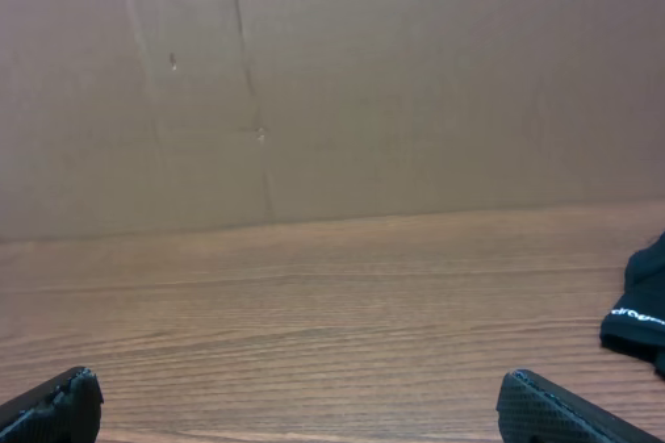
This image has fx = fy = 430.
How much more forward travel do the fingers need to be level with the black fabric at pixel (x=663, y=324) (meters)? About 0.201 m
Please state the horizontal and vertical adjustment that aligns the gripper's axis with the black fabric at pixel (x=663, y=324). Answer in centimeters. Right: 28.3 cm and down: 12.9 cm
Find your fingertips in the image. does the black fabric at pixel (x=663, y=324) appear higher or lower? Higher
